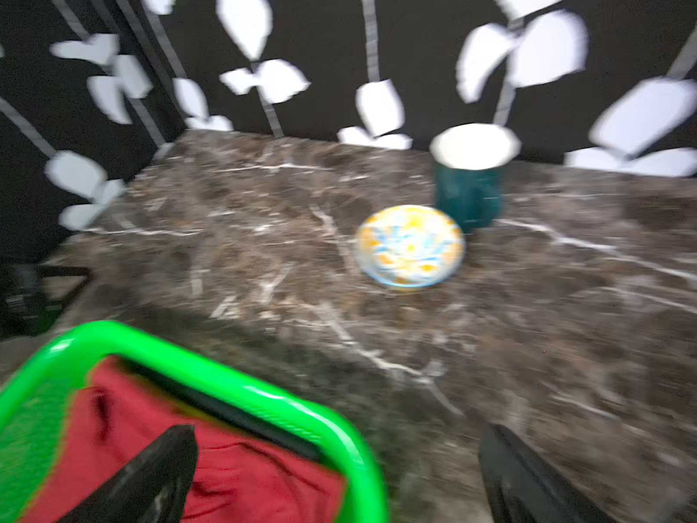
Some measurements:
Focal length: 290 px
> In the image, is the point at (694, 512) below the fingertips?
Yes.
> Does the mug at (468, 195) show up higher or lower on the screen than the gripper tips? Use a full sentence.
The mug at (468, 195) is higher in the image.
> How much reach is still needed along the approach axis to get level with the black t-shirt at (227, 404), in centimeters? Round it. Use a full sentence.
Looking down the gripper's axis, the fingertips are behind the black t-shirt at (227, 404) by 12 centimeters.
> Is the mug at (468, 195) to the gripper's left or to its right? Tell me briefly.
The mug at (468, 195) lies to the gripper's right.
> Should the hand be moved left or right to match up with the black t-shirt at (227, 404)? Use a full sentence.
Aligning the TCP with the black t-shirt at (227, 404) requires a shift to the left.
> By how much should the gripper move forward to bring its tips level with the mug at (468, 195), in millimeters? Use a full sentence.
Depth-wise, along the approach, the mug at (468, 195) lies in front of the fingers by 278 millimeters.
